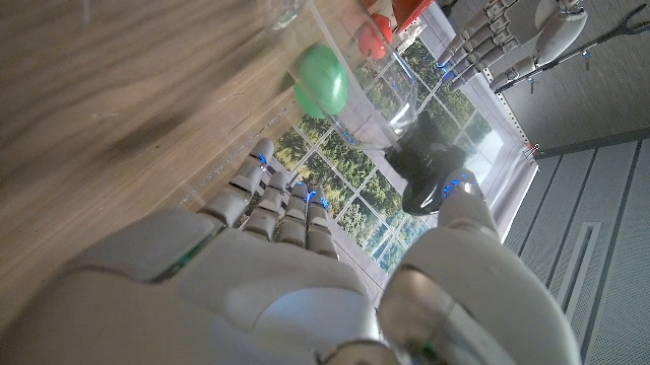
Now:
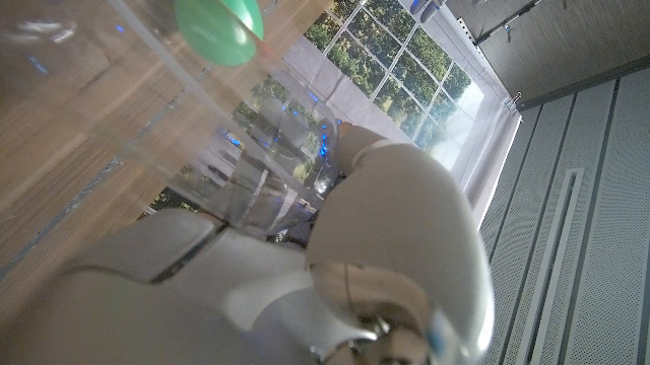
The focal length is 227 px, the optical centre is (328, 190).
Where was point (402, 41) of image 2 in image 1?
[431, 87]
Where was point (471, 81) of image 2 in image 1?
[492, 129]
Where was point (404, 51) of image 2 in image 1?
[432, 96]
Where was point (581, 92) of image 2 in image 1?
[602, 148]
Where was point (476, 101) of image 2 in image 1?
[496, 148]
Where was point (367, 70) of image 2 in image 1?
hidden
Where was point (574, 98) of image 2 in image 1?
[595, 153]
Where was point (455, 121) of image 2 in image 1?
[474, 163]
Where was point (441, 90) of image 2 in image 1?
[463, 134]
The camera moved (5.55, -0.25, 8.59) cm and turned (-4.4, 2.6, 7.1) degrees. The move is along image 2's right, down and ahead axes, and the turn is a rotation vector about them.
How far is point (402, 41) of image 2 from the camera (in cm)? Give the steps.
Match in image 1: (431, 87)
Lens distortion: small, but non-square pixels can throw off triangulation
Estimated depth: about 81.9 cm
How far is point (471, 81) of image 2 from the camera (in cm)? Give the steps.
Match in image 1: (492, 129)
Lens distortion: small, but non-square pixels can throw off triangulation
Estimated depth: about 92.6 cm
